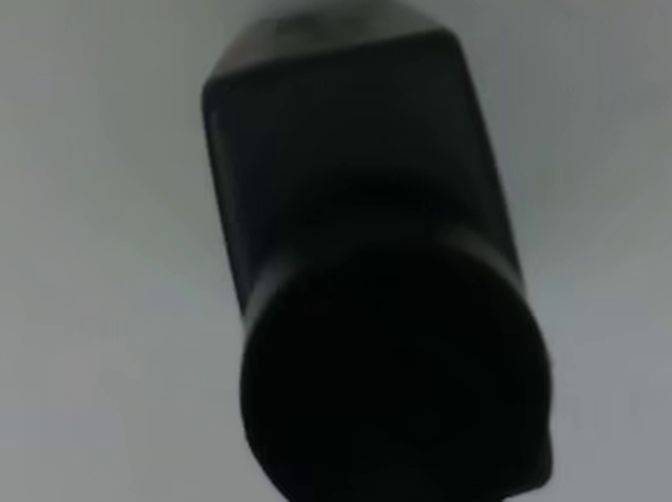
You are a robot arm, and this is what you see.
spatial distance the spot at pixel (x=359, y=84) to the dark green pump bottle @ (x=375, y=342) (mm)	36
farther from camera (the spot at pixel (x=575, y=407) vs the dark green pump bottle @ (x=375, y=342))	spot at pixel (x=575, y=407)
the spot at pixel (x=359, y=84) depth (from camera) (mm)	158
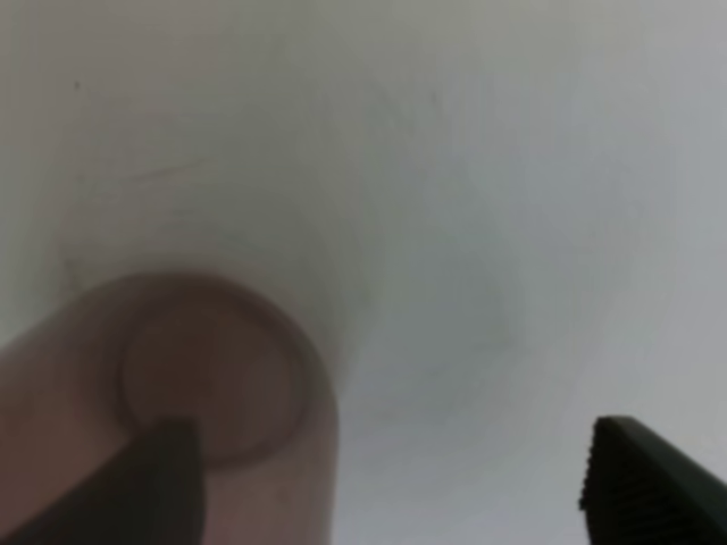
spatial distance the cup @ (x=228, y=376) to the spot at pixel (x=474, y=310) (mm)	59
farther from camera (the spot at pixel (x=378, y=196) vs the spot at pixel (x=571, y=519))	spot at pixel (x=571, y=519)
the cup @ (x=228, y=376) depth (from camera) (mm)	160
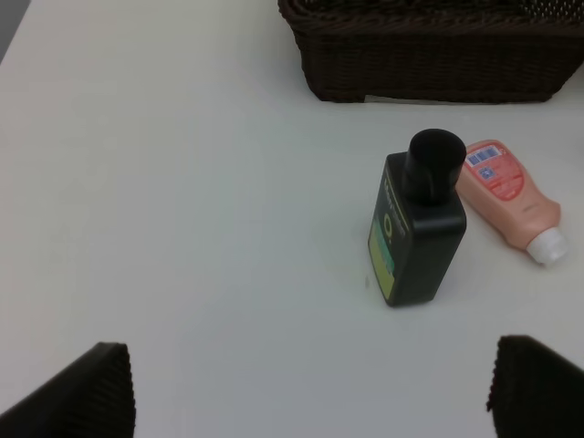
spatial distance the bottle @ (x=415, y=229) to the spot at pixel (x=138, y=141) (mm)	280
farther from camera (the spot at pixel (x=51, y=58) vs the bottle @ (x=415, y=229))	spot at pixel (x=51, y=58)
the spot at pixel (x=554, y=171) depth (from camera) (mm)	489
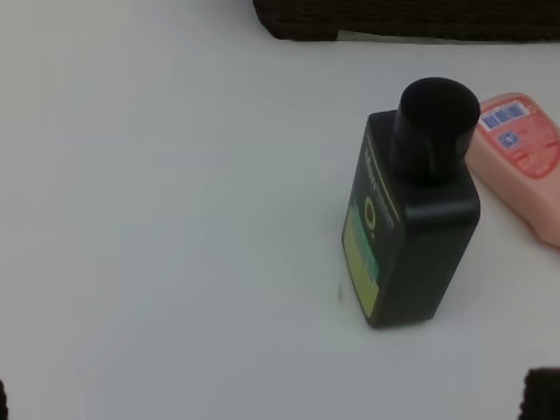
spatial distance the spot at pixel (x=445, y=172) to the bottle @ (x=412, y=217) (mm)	23
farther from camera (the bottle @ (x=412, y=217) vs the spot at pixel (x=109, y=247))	spot at pixel (x=109, y=247)
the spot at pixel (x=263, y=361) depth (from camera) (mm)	393
